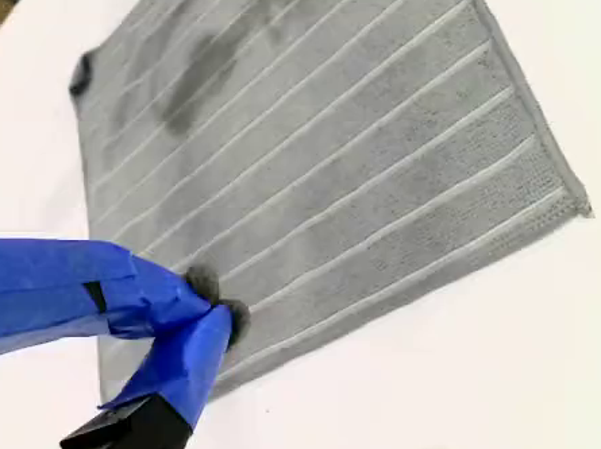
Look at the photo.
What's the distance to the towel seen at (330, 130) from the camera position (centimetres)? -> About 30.5cm
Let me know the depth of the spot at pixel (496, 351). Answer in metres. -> About 0.225m
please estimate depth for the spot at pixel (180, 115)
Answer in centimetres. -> About 38.7cm
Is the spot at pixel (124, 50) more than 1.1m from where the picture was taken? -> No
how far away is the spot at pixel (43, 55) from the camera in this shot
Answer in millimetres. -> About 560mm
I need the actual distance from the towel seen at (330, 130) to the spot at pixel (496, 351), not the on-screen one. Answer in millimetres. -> About 135mm
